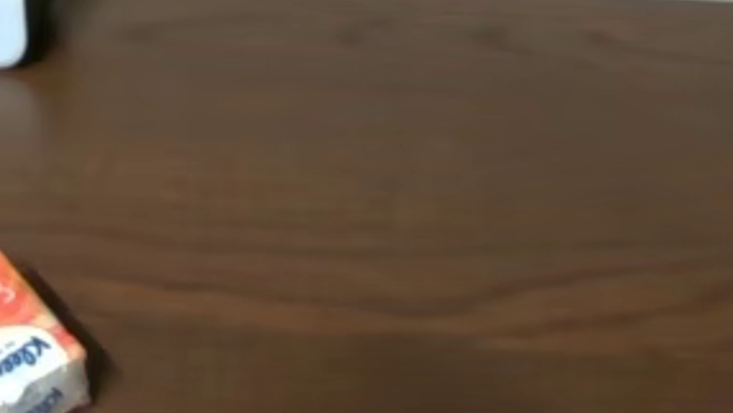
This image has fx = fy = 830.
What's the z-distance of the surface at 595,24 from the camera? 566 millimetres.
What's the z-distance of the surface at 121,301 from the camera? 330 millimetres.
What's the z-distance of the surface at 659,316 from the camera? 349 millimetres.
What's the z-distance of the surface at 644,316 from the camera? 348 millimetres.
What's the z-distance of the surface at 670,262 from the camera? 376 millimetres.
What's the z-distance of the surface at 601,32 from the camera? 555 millimetres.
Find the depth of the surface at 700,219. 401 millimetres.
